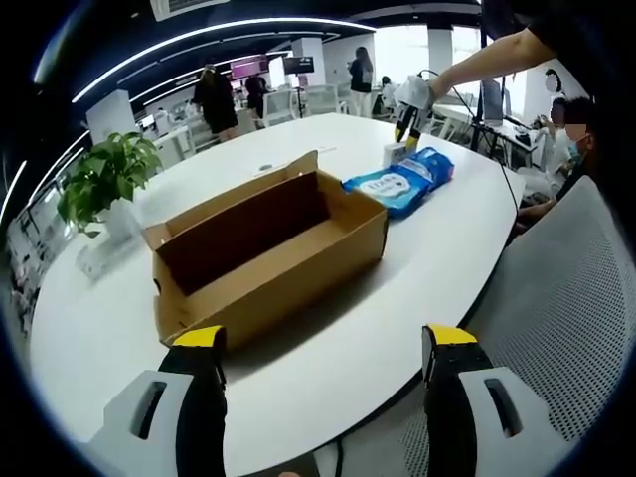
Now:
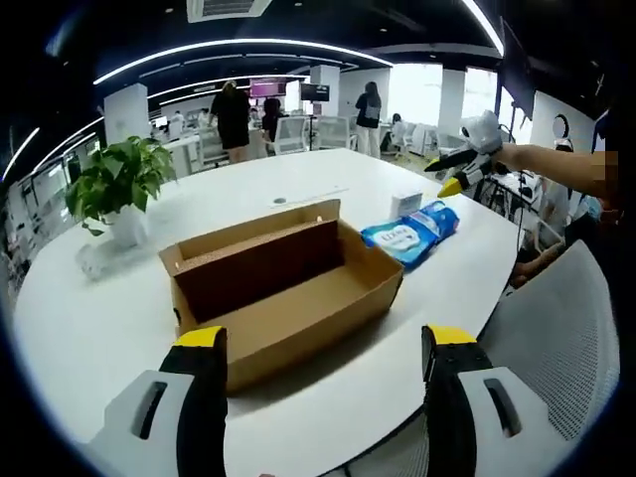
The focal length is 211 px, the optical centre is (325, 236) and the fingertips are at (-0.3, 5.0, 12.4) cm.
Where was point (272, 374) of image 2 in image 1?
[261, 332]
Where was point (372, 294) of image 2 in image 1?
[354, 237]
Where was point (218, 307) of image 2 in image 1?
[203, 277]
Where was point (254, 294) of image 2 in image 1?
[239, 258]
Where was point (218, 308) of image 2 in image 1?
[203, 278]
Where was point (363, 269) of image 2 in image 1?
[347, 217]
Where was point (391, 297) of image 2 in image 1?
[380, 245]
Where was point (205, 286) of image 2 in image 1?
[188, 255]
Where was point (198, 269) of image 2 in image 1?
[178, 238]
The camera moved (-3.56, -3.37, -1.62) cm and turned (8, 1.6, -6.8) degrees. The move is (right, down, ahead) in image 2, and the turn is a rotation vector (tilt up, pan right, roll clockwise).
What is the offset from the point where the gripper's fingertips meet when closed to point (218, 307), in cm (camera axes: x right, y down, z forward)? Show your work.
In image 1: (203, 277)
Lens distortion: too large to triangulate
Depth ≈ 28.8 cm
Right of the camera ≈ -17.1 cm
Down from the camera ≈ 11.2 cm
From the fingertips = (right, down, depth) - fingertips = (-17.1, 11.2, 28.8) - (-0.3, 5.0, 12.4) = (-16.8, 6.2, 16.4) cm
Would closing now pinch that exact spot? no
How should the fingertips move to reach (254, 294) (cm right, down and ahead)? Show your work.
In image 1: (239, 258)
Lens distortion: small
Without the rotation = (239, 258) rotated by (-8, -1.6, 6.8) degrees = (226, 278)
Shift in x = 226 - 254 = -28 px
Pixels from centre = 226 - 325 = -99 px
Depth = (focal length · move right - pixels from centre · move ahead) / shift = (211 · (-3.56) - (-99) · (-1.62)) / (-28) = (-751.16 - 160.38) / (-28) = -911.54 / (-28) = 32.6 cm
Right of the camera ≈ -11.8 cm
Down from the camera ≈ 9.6 cm
From the fingertips = (right, down, depth) - fingertips = (-11.8, 9.6, 32.6) - (-0.3, 5.0, 12.4) = (-11.5, 4.6, 20.2) cm
Would closing now pinch that exact spot? no
